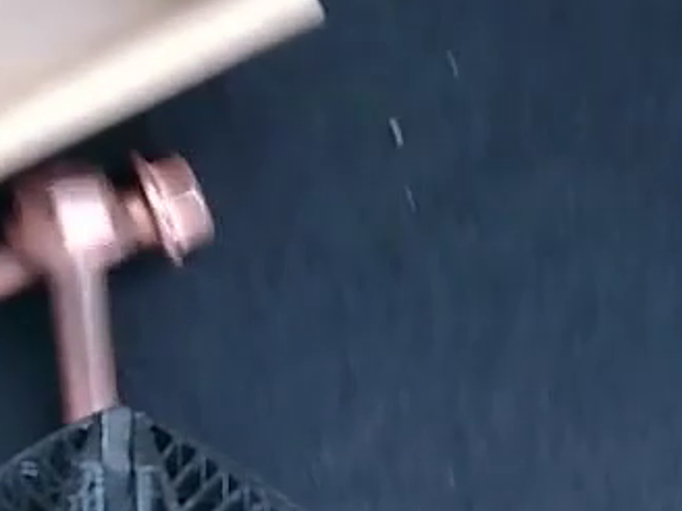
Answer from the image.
At what distance from the camera does the spot at pixel [235, 94] appear in centimeters?

About 15.3 cm

What's the spatial distance between the spot at pixel [258, 404] and the spot at pixel [456, 287] in centimeters?

About 4.1 cm

What distance is the spot at pixel [549, 316] from the camera at in centimeters?

About 18.1 cm

Quick check: how far is the spot at pixel [371, 258] from the spot at pixel [375, 391] in centimeters?

About 2.4 cm

I want to know how far the spot at pixel [599, 127] is from the camera. (in centimeters)

About 17.9 cm

What's the range from the camera to the spot at pixel [258, 404] in centimeters?

About 16.1 cm

